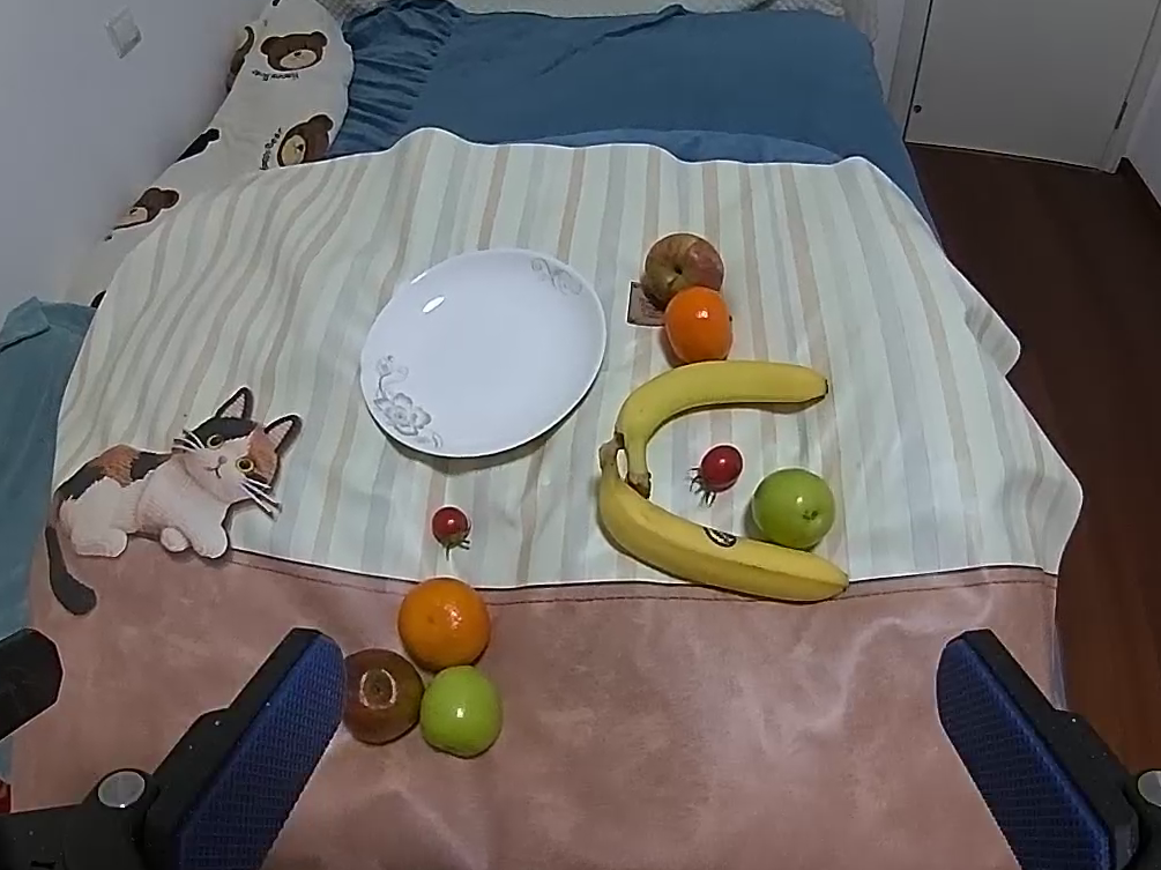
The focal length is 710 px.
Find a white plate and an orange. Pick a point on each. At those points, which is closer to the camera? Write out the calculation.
White plate: at (482, 351), depth ≈ 59.6 cm
Orange: at (444, 623), depth ≈ 45.1 cm
Compare the depths: 45.1 < 59.6
Answer: orange
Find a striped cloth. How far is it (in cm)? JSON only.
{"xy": [263, 283], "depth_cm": 62.6}
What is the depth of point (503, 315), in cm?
61.0
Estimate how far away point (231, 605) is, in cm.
47.0
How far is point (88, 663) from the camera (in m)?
0.442
